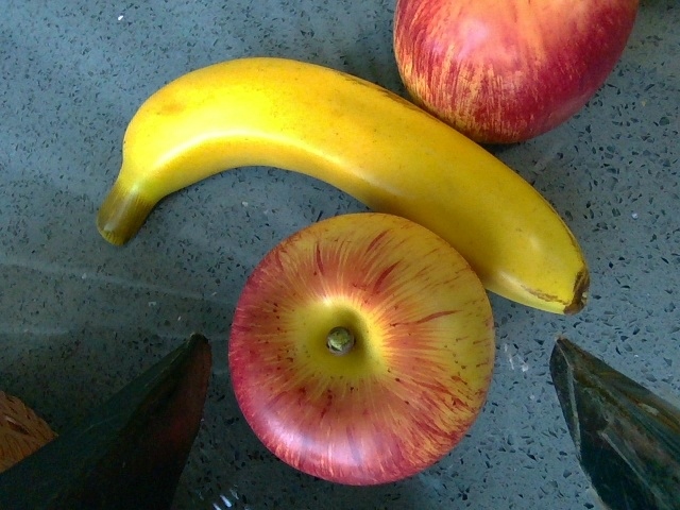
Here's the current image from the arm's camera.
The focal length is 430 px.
true width of the apple at (362, 350) - 65 millimeters.
